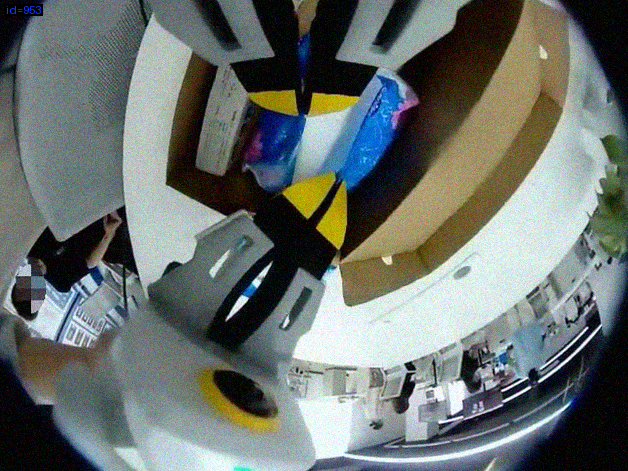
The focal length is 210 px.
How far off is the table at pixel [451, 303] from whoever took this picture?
The camera is 41.6 cm from the table at pixel [451, 303].
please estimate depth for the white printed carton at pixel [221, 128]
12.1 cm or so.
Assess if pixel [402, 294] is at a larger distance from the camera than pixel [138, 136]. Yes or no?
yes
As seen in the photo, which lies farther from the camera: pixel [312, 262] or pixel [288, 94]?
Pixel [312, 262] is more distant.
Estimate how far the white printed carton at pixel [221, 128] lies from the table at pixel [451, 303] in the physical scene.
roughly 55.3 cm
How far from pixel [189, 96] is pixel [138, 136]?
Around 16.9 cm, point to point.
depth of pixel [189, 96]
Looks like 9.3 cm.
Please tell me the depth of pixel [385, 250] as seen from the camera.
Maybe 19.8 cm.
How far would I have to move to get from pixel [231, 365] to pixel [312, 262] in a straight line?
approx 6.7 cm
